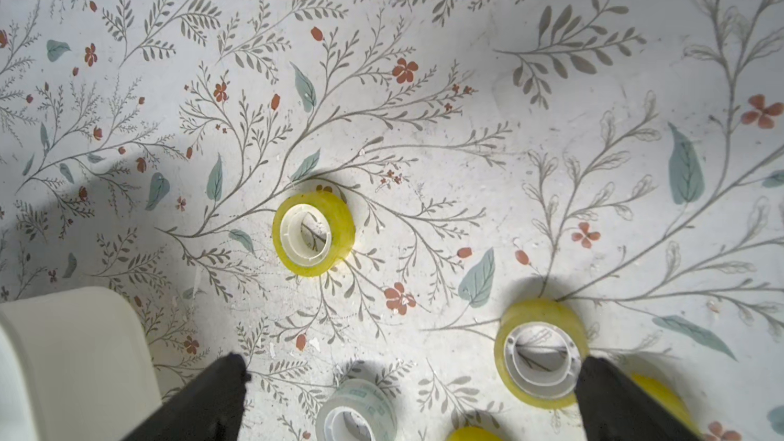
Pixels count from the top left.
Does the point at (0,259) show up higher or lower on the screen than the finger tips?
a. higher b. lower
a. higher
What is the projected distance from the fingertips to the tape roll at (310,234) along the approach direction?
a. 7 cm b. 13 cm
b. 13 cm
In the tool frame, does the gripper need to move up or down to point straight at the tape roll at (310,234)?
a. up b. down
b. down
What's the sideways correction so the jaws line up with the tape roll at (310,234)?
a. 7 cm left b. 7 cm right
a. 7 cm left
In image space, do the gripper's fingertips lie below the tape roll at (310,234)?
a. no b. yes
b. yes
